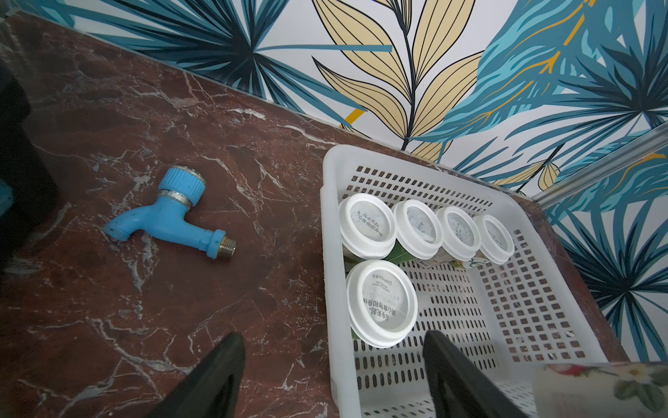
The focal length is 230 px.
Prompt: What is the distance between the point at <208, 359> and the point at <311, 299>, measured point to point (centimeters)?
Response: The point at <208, 359> and the point at <311, 299> sit about 20.1 cm from each other.

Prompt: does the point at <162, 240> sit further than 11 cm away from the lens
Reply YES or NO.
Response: YES.

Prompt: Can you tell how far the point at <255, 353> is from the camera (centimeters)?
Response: The point at <255, 353> sits 22.1 cm from the camera.

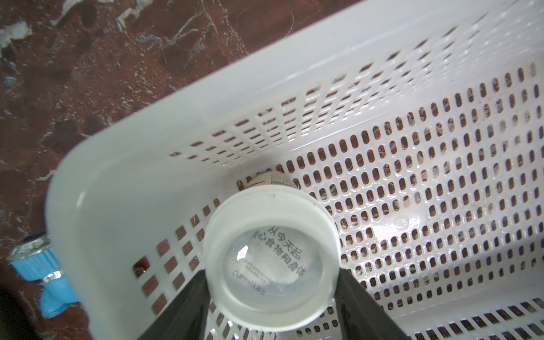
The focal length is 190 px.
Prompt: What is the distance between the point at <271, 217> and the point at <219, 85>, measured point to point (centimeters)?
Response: The point at <271, 217> and the point at <219, 85> sit about 5.2 cm from each other.

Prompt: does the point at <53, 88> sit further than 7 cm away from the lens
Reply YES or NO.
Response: YES.

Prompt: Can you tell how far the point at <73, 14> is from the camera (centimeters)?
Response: The point at <73, 14> sits 15.5 cm from the camera.

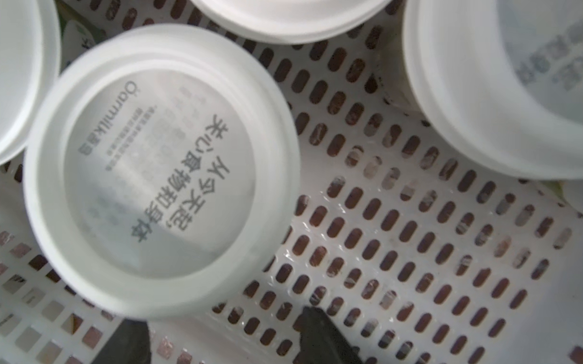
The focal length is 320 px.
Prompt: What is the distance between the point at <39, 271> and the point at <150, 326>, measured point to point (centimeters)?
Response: The point at <39, 271> and the point at <150, 326> sit about 5.9 cm from each other.

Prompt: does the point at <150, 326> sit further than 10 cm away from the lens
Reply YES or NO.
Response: YES.

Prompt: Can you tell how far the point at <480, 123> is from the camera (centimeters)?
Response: The point at <480, 123> sits 8.5 cm from the camera.

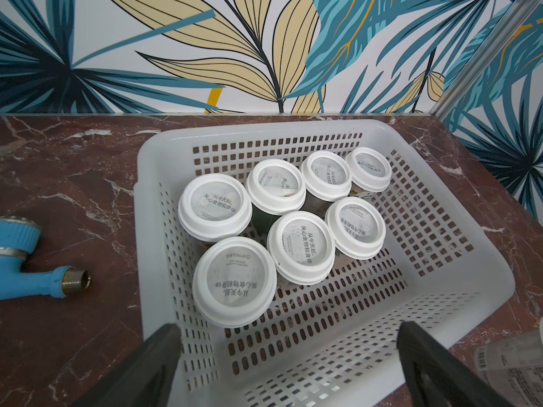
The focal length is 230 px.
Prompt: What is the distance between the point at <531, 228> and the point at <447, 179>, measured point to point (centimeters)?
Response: The point at <531, 228> and the point at <447, 179> sit about 19.6 cm from each other.

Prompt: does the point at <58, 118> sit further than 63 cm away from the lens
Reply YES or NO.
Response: NO.

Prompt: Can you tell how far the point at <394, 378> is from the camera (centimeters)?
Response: The point at <394, 378> sits 15.7 cm from the camera.

